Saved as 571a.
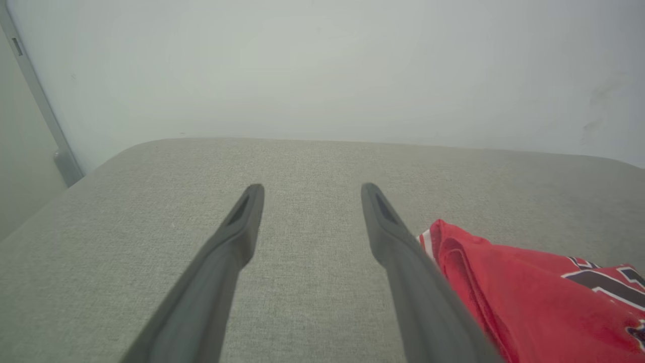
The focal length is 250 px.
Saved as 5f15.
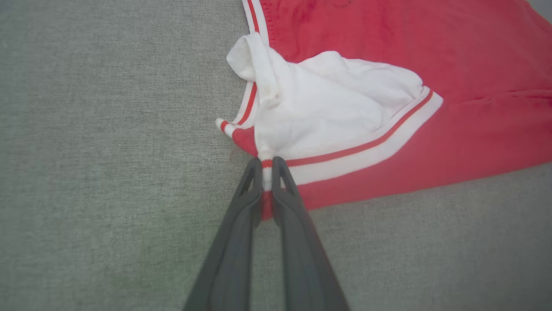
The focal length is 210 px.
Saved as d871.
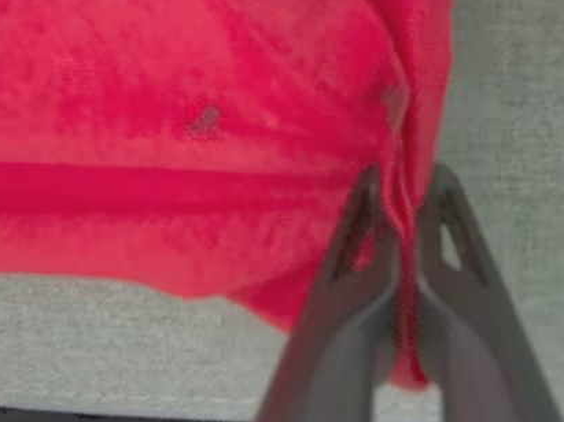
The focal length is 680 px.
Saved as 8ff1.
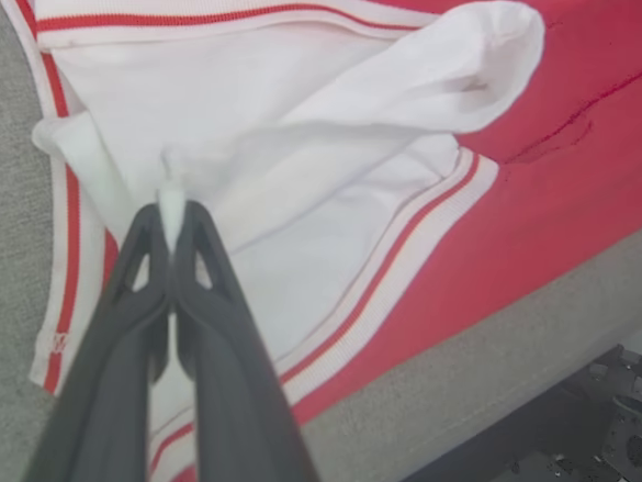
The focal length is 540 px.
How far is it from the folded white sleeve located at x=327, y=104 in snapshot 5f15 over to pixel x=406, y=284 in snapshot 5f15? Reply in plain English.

13.1 centimetres

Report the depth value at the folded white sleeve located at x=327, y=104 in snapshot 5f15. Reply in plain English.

13.8 centimetres or so.

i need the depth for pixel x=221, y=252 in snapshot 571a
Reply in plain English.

The camera is 7.1 centimetres from pixel x=221, y=252 in snapshot 571a.

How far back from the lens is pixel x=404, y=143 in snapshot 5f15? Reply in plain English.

That's 14.4 centimetres.

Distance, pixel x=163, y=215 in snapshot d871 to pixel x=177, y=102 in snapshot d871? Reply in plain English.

Approximately 2.2 centimetres.

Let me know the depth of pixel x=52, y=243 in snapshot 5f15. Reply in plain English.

About 10.9 centimetres from the camera.

